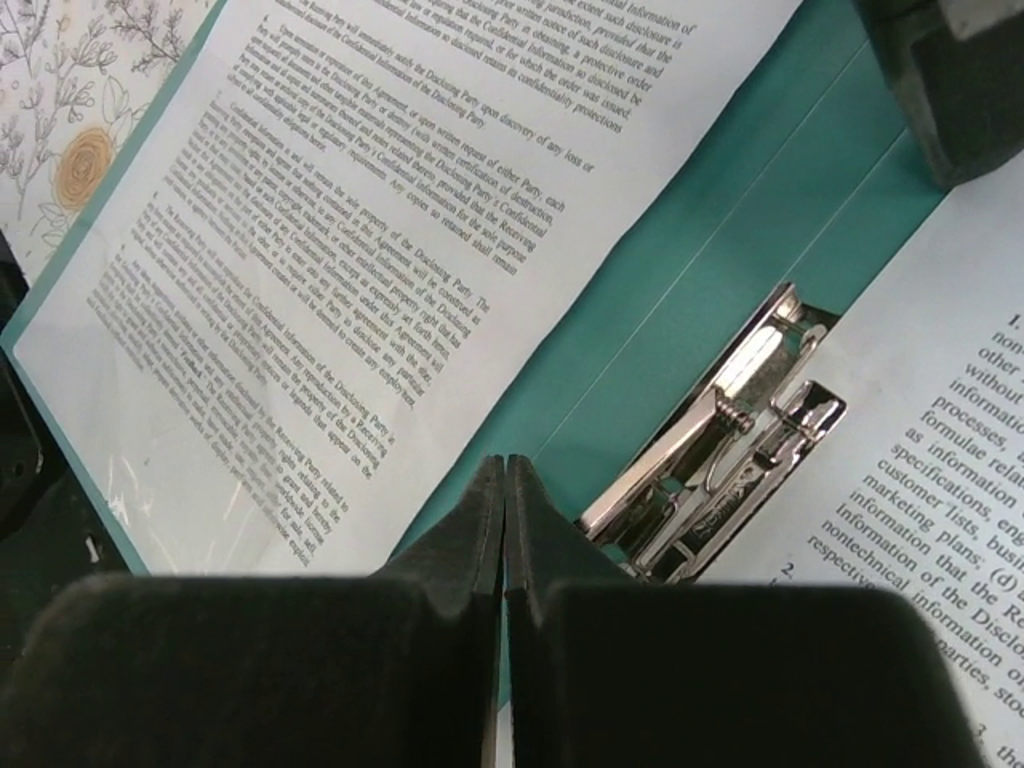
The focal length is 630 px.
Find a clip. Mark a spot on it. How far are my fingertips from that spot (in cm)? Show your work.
Where the fingertips would meet: pixel (506, 472), depth ≈ 14.9 cm
Clip: pixel (744, 428), depth ≈ 14.6 cm
Ahead = object depth - fingertip depth = 14.6 - 14.9 = -0.3 cm
Right of the fingertips ≈ 5.6 cm
Down from the fingertips ≈ -1.1 cm
Straight-line distance = √(ahead² + right² + down²) = √((-0.3)² + 5.6² + (-1.1)²) = 5.7 cm
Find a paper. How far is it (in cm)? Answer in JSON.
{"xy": [904, 503], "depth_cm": 13.2}
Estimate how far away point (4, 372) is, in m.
0.271
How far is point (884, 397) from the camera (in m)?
0.137
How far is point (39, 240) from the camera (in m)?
0.285
